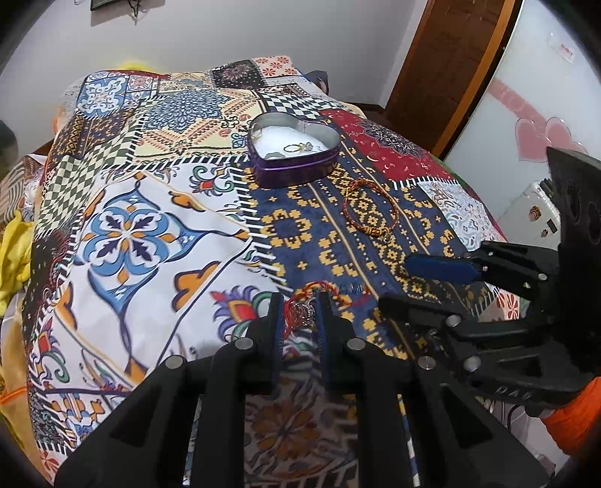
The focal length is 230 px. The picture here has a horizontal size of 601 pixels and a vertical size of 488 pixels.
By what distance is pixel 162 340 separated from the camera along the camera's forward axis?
0.093 metres

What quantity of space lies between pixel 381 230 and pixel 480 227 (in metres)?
0.155

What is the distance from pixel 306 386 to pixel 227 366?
52 millimetres

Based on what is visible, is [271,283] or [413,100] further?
[413,100]

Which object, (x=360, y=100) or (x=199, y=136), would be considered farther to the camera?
(x=360, y=100)

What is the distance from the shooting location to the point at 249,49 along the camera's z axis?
3.294 ft

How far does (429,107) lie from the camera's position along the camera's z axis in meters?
1.444

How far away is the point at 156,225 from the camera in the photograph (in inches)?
5.66

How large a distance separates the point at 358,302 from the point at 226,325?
3.59 inches

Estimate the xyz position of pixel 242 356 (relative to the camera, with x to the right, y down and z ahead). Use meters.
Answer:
(-0.020, 0.039, 0.070)

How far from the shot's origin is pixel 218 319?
10.8cm

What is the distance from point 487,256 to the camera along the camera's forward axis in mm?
122

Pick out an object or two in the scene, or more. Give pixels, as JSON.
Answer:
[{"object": "shiny purple heart-shaped metal tin", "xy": [294, 150]}, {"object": "braided red-orange cord bracelet", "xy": [370, 208]}]

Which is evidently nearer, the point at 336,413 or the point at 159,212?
the point at 336,413

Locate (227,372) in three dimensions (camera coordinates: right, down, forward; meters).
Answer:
(-0.023, 0.041, 0.062)

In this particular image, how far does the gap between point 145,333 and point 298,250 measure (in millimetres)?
121

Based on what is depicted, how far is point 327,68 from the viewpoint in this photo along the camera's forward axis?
4.476ft

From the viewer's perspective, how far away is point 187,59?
2.848ft
